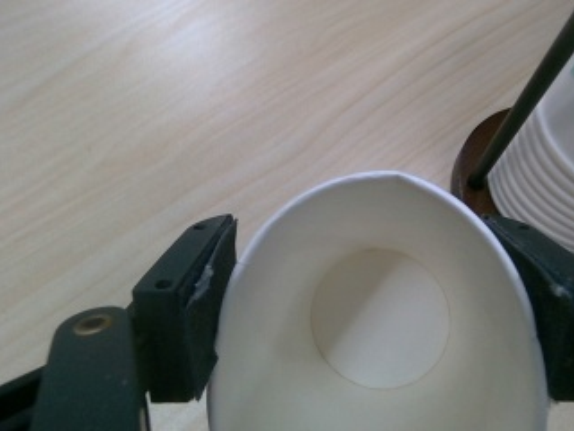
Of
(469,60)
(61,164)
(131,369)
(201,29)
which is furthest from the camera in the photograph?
(201,29)

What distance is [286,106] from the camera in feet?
0.715

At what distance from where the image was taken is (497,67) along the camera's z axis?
225mm

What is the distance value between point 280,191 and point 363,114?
0.066 metres

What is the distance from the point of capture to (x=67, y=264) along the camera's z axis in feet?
0.599

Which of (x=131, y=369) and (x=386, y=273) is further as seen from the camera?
(x=386, y=273)

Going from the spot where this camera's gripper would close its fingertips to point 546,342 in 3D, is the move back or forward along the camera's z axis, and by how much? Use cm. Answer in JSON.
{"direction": "back", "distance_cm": 4.6}

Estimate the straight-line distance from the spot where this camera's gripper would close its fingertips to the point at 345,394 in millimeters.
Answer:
45

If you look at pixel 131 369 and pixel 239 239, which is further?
pixel 239 239

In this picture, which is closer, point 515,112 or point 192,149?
point 515,112

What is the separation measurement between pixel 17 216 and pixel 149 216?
6.3 cm

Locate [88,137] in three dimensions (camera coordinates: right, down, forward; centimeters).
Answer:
(-10.4, -4.1, 21.4)

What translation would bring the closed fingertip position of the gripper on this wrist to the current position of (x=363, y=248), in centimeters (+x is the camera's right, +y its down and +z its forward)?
(0.4, 0.3, 0.5)

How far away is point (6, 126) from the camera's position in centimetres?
22.0

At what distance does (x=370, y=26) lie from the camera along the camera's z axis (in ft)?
0.803

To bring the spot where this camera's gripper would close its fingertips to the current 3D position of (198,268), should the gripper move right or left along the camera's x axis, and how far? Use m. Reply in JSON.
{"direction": "left", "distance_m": 0.036}

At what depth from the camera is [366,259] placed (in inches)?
4.70

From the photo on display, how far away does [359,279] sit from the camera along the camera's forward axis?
12.1 cm

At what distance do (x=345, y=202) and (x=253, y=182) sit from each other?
111 mm

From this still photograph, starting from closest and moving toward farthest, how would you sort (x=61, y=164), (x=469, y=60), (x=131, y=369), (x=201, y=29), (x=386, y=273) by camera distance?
1. (x=131, y=369)
2. (x=386, y=273)
3. (x=61, y=164)
4. (x=469, y=60)
5. (x=201, y=29)

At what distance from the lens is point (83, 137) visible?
0.214m

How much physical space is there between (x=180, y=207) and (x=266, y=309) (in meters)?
0.111

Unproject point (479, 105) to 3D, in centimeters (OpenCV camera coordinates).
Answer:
(11.0, -6.3, 21.3)

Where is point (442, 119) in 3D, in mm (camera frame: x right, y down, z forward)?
(86, -53, 209)

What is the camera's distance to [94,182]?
0.202m

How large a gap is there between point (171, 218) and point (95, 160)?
5.4 centimetres

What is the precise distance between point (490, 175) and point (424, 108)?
2.42 inches
